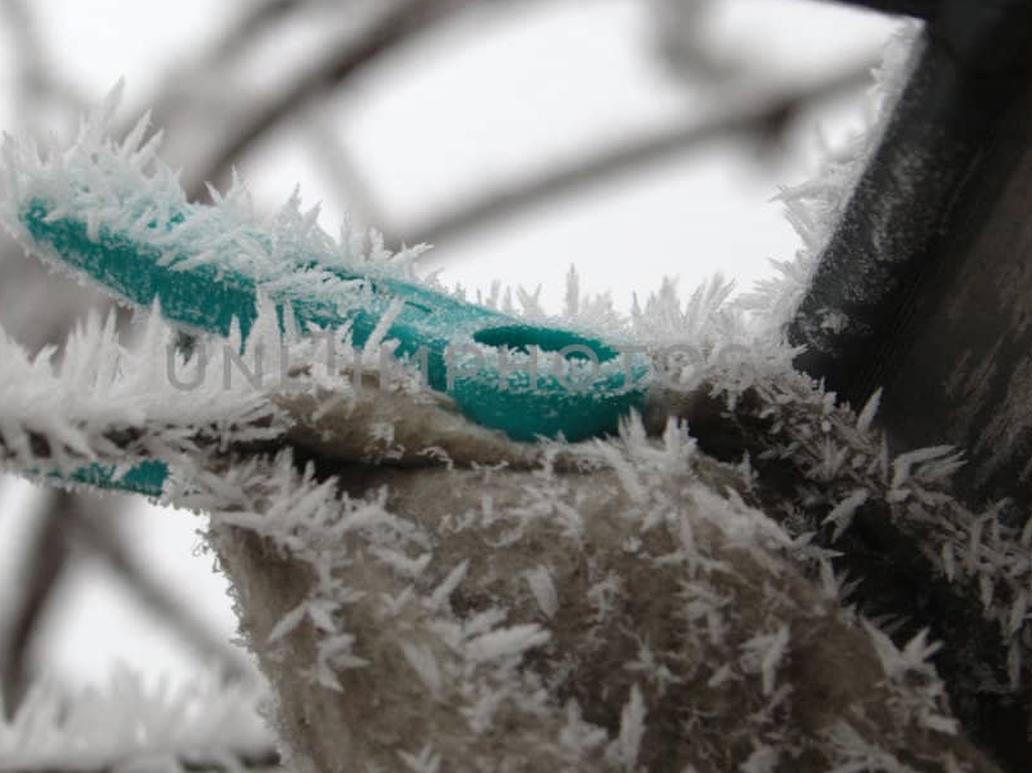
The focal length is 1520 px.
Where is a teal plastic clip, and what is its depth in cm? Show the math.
Pixel: (356, 304)
Edges: (26, 231), (644, 402)
Size in pixels = sqrt((644 - 26)**2 + (402 - 231)**2) = 641 px
True size ~ 6.5 cm
Distance from the camera = focal length * true size / size in pixels = 1520 * 6.5 / 641 = 15.4 cm
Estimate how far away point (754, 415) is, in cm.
15.3
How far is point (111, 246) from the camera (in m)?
0.149
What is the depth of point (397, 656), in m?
0.135
